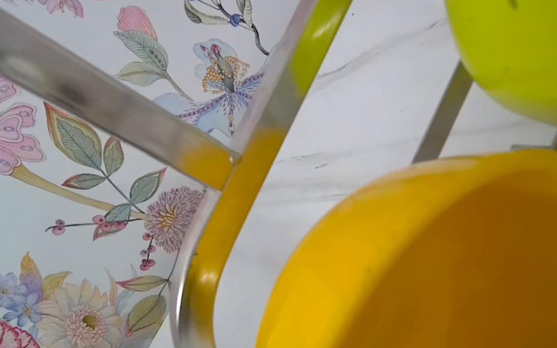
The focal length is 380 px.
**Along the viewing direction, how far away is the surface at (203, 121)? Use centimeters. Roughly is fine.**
About 49 centimeters

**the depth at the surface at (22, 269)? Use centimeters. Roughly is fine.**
About 46 centimeters

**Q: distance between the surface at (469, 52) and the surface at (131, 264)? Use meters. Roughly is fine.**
About 0.50 meters

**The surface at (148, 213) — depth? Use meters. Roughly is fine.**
About 0.50 meters

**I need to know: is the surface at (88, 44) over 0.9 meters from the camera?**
Nope

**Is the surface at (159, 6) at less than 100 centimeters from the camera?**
Yep

